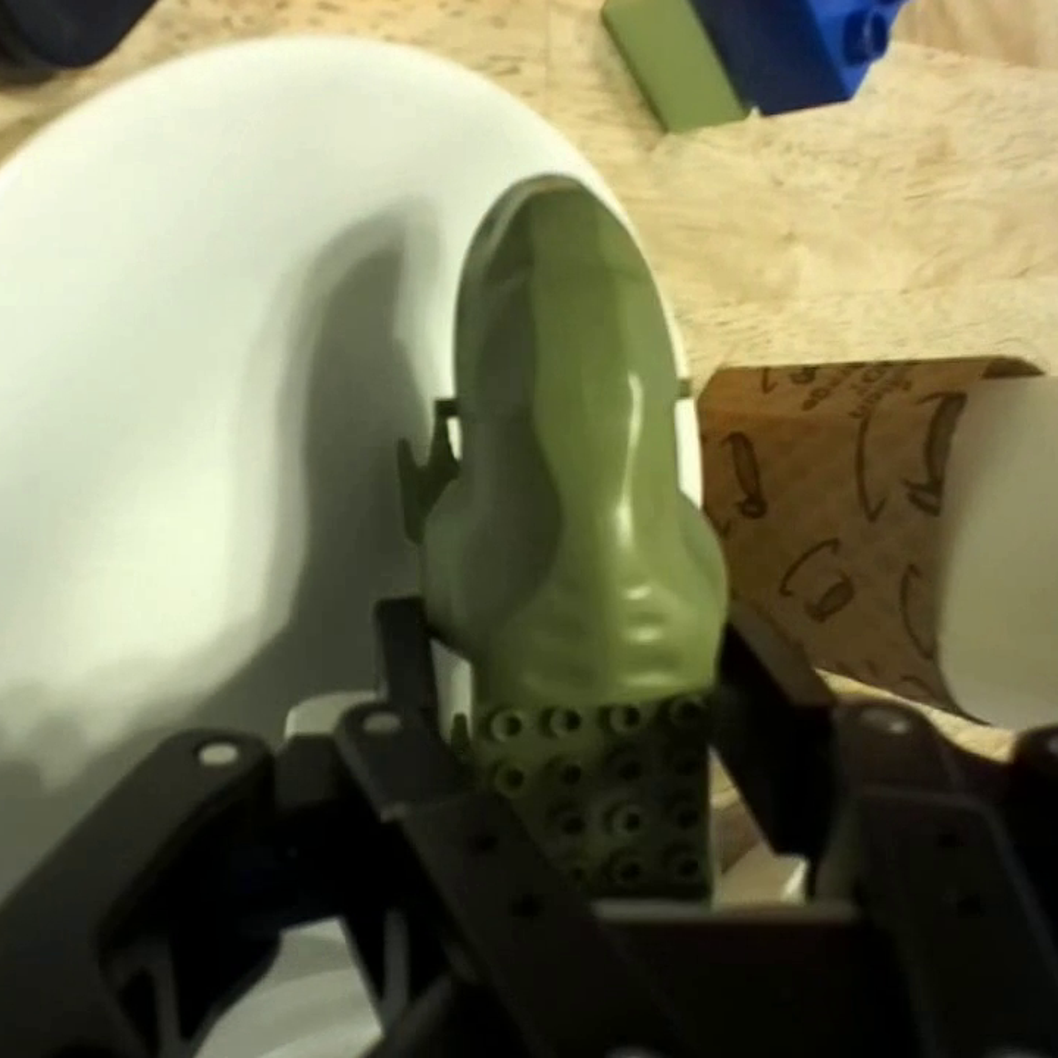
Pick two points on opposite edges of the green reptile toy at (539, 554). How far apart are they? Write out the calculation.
Actual size ≈ 4.0 cm
Edge pixels: (422, 578), (706, 520)
Size in pixels = sqrt((706 - 422)^2 + (578 - 520)^2) = 290 px
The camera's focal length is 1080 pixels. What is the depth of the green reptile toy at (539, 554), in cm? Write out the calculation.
Depth = focal length * actual size / size in pixels = 1080 * 4.0 / 290 = 14.9 cm
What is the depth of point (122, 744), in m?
0.166
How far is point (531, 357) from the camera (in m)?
0.140
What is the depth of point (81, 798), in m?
0.163
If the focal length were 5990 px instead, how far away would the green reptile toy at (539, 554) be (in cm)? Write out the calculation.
Depth = focal length * actual size / size in pixels = 5990 * 4.0 / 290 = 82.6 cm
